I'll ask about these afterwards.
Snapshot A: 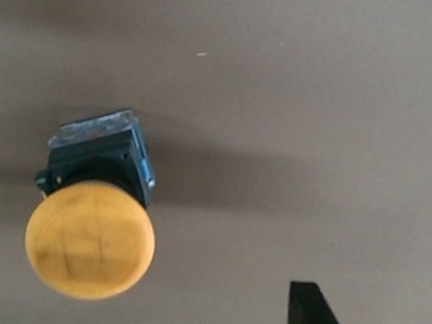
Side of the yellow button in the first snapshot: left.
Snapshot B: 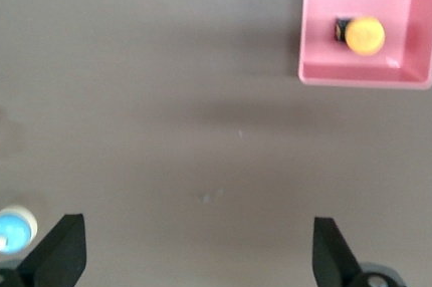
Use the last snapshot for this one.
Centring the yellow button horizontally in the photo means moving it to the left.
